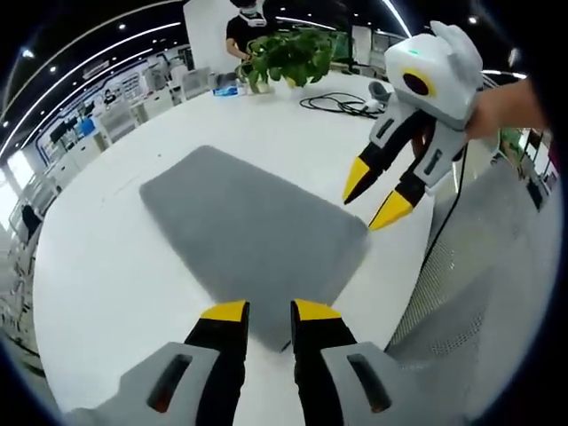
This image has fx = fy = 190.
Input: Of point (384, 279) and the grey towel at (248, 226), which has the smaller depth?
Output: point (384, 279)
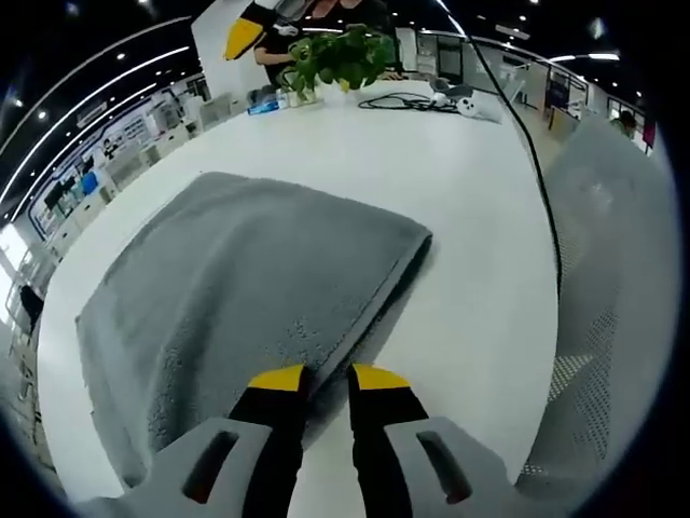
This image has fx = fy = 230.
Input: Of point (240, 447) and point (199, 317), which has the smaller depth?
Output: point (240, 447)
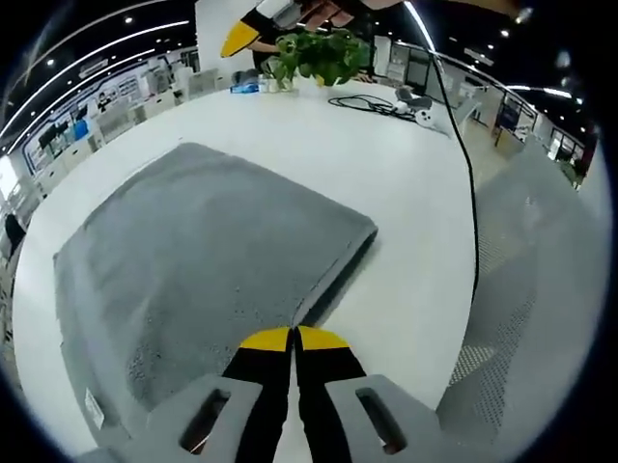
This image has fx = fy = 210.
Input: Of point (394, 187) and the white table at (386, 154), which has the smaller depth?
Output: point (394, 187)
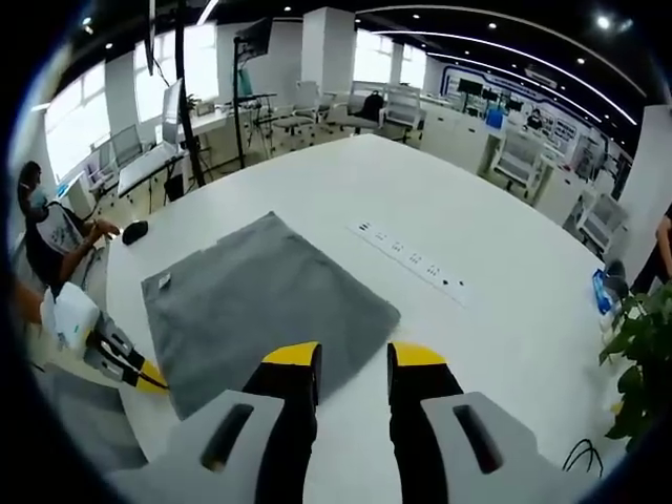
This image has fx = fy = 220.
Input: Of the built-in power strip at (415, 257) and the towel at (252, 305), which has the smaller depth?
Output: towel
